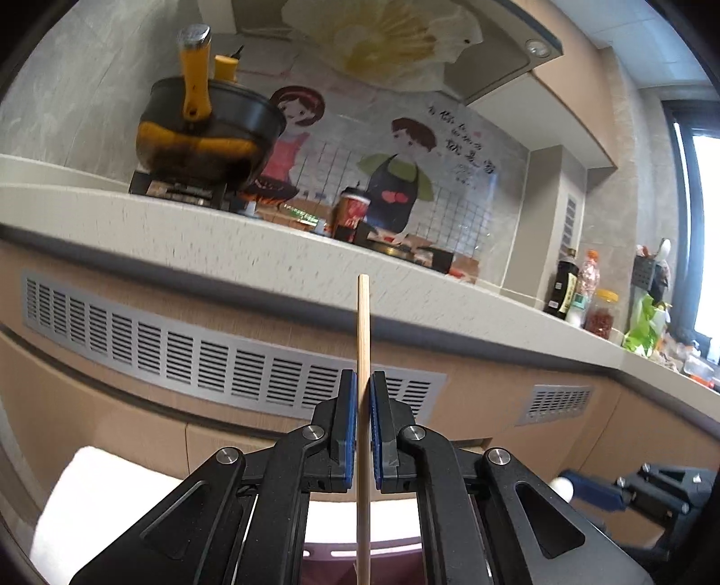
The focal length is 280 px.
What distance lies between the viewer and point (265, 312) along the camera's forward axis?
246 mm

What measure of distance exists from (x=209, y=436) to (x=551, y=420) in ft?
1.94

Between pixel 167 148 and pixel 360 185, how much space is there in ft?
1.89

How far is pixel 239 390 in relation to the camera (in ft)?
0.84

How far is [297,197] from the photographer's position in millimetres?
749

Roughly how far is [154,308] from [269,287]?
0.13 m

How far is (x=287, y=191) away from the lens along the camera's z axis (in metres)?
0.74

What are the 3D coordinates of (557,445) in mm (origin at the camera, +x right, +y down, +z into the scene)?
(467, 336, 470)

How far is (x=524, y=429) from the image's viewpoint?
39.9 cm

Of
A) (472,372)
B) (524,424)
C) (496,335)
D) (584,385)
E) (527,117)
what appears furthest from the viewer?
(527,117)

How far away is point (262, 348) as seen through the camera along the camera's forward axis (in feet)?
0.83

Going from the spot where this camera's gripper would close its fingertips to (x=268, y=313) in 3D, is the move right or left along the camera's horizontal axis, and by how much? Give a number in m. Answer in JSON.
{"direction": "left", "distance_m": 0.085}

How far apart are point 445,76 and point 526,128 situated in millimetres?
371

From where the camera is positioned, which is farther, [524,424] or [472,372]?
[524,424]

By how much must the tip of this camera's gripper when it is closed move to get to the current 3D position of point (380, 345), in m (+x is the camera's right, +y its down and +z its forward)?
(0.021, 0.008, 0.153)

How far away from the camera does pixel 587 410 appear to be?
476 mm

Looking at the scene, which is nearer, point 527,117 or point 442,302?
point 442,302

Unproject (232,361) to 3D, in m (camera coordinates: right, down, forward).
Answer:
(-0.126, 0.056, 0.247)

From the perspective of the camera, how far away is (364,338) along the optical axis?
0.14 metres

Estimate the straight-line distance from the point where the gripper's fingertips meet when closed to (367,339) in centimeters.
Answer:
1.9

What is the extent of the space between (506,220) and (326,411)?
3.571 ft

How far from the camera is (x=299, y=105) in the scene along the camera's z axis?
0.68 meters

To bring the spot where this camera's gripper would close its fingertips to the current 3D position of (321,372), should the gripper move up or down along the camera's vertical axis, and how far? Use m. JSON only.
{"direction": "down", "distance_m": 0.034}

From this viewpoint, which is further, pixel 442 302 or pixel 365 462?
pixel 442 302

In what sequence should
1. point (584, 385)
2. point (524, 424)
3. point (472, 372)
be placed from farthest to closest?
point (584, 385), point (524, 424), point (472, 372)

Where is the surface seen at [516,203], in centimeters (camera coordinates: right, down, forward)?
(62.6, -40.7, 93.6)

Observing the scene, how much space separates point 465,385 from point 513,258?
0.83m
